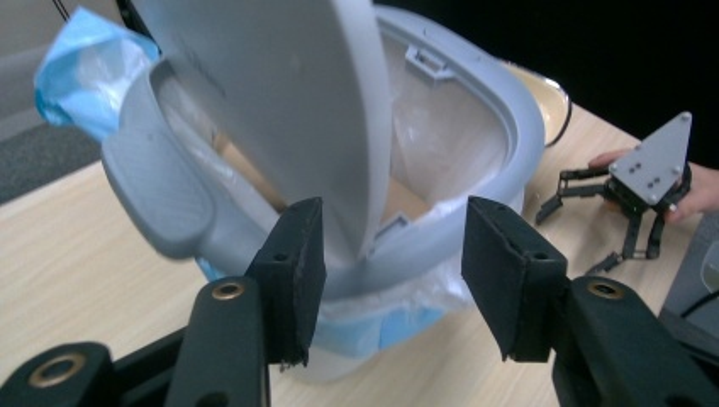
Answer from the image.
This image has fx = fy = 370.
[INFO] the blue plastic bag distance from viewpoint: 0.187 metres.
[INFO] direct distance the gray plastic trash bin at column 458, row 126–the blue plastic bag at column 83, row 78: 0.214 metres.
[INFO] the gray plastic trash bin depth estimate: 0.241 metres.
